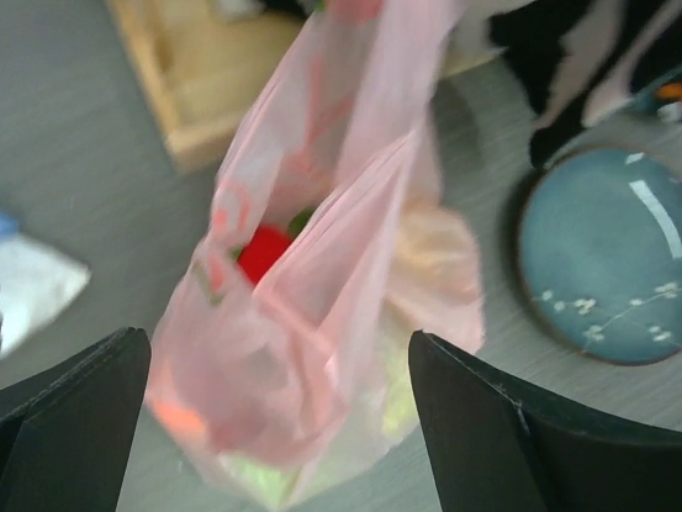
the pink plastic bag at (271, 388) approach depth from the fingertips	5 cm.
